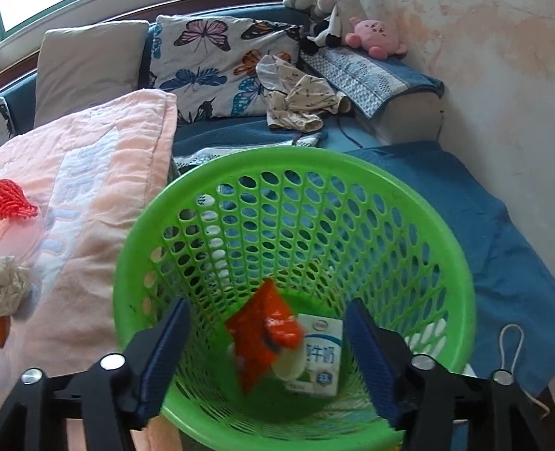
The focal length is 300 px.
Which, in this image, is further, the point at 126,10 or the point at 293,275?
the point at 126,10

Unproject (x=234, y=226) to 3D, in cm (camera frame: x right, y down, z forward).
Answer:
(-4.6, 0.1, 31.9)

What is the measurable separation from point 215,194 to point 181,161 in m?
0.617

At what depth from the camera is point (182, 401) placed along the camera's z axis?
0.143m

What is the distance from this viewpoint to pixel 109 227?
247mm

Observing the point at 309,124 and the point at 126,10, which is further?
the point at 126,10

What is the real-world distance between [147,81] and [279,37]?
1.818ft

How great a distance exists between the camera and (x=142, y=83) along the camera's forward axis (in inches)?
40.30

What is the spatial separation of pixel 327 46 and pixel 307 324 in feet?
3.399

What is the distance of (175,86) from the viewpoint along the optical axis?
991 mm

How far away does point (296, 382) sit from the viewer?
1.048 ft

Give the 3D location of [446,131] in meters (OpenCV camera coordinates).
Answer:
(0.535, -0.296, 0.800)

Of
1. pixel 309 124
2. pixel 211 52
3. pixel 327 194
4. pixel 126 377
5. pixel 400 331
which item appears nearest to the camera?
pixel 126 377

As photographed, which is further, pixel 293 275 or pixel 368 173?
pixel 293 275

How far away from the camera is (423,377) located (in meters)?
0.066

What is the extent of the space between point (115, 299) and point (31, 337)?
0.339 ft

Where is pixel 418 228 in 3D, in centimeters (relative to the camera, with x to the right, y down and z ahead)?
(13.0, 0.2, 25.3)

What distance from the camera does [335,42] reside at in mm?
952

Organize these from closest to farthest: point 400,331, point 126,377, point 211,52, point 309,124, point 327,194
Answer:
point 126,377 < point 400,331 < point 327,194 < point 309,124 < point 211,52

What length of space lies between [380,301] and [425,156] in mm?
634

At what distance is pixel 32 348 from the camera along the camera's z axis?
165 millimetres

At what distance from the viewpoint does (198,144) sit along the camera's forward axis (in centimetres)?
89.1

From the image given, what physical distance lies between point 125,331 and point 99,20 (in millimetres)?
1986
